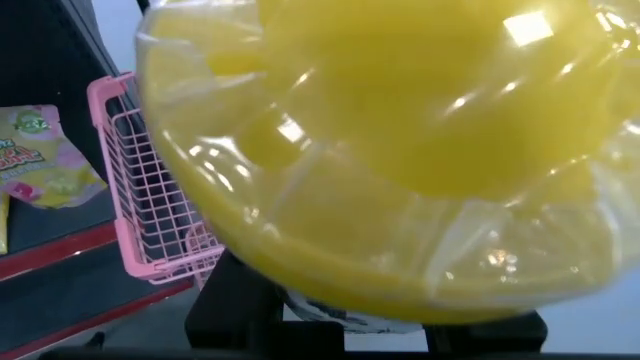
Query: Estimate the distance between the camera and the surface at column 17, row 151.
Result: Looking through the camera, the surface at column 17, row 151 is about 48.6 cm away.
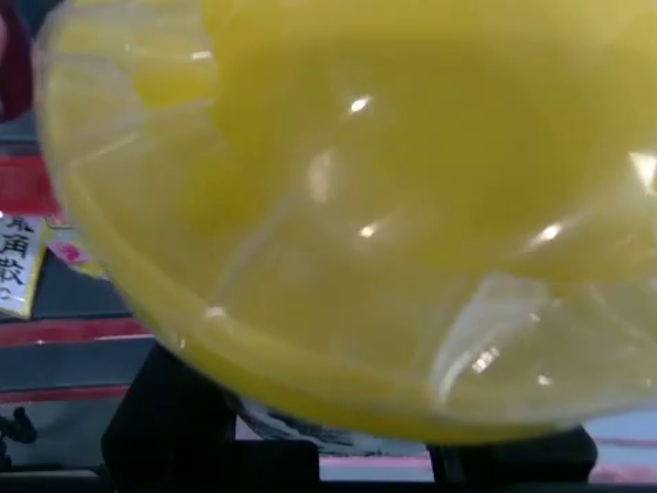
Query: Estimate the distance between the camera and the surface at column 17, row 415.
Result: Looking through the camera, the surface at column 17, row 415 is about 93.3 cm away.
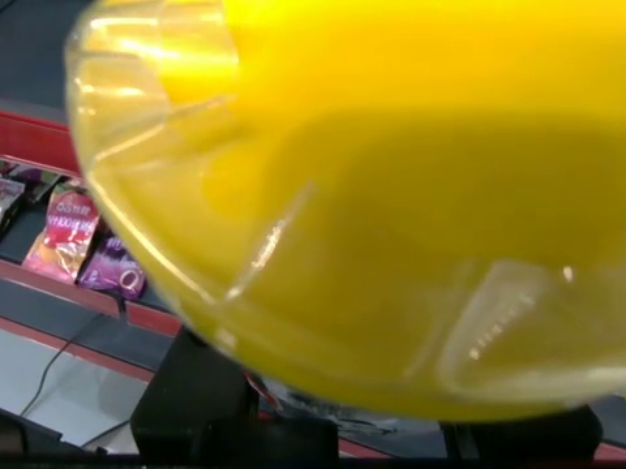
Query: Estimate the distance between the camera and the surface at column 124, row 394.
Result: Looking through the camera, the surface at column 124, row 394 is about 104.2 cm away.
